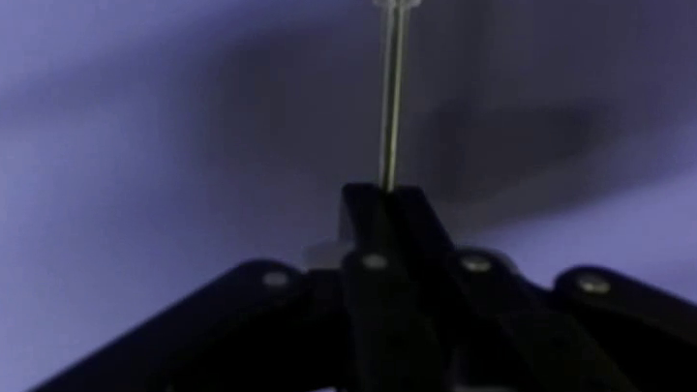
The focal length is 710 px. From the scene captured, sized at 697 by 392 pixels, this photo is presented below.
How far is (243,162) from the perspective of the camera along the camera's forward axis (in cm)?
18.0

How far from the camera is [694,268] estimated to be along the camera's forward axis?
208 millimetres

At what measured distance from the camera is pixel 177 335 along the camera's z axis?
0.104 metres

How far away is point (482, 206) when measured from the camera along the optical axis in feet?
0.636

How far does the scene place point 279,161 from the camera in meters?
0.182

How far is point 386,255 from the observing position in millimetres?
133

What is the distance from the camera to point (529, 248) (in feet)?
0.652

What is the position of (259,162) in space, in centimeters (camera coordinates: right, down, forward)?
(-2.3, -0.9, 18.1)

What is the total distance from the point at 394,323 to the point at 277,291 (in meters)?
0.023

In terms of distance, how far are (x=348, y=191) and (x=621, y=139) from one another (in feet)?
0.255

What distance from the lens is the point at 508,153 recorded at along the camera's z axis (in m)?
0.192

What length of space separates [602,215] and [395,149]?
0.064m

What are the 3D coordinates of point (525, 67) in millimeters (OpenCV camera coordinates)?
(44, -33, 187)

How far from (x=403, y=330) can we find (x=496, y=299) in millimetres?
23

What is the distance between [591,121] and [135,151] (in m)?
0.118

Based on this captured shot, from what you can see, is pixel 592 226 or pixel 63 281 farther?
pixel 592 226

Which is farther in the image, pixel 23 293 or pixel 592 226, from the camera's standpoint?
pixel 592 226

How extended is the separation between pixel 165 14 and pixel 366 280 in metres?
0.088

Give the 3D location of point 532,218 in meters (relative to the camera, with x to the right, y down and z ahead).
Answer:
(0.048, 0.006, 0.197)

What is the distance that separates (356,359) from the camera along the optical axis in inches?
3.78
